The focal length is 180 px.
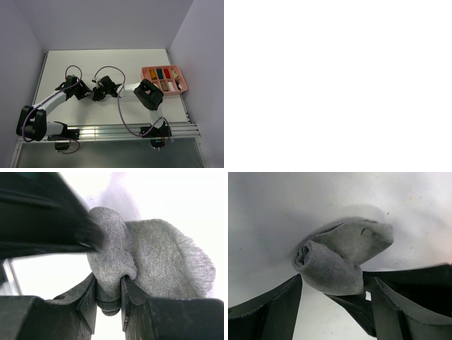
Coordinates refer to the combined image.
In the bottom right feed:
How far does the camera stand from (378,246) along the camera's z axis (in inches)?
8.65

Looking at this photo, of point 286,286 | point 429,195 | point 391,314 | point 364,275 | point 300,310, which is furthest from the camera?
point 429,195

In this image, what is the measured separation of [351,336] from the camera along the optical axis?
334 mm

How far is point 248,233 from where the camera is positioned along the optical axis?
0.485 ft

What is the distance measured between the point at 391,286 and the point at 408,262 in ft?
0.54

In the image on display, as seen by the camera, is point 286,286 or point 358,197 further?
point 358,197

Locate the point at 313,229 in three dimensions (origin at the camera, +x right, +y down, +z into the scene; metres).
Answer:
(-0.026, -0.027, 0.180)

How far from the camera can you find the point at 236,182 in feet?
0.42

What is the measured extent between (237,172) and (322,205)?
0.07 metres

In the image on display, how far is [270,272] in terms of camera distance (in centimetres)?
17.6

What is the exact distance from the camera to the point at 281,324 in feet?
0.34

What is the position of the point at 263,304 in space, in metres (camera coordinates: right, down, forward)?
(-0.037, 0.023, 0.087)

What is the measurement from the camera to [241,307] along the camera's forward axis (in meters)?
0.08

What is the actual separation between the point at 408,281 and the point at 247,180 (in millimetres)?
156

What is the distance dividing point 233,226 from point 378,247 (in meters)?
0.15

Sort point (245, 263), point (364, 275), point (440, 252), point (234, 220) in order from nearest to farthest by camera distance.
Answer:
1. point (234, 220)
2. point (245, 263)
3. point (364, 275)
4. point (440, 252)

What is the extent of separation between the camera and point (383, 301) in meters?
0.10

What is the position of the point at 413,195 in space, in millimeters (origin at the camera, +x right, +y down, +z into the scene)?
(100, -82, 243)

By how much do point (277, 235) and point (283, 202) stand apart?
0.098 feet

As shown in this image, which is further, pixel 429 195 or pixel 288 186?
pixel 429 195

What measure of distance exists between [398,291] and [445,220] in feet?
0.75

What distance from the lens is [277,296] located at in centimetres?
9.8

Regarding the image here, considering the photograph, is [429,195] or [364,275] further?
[429,195]
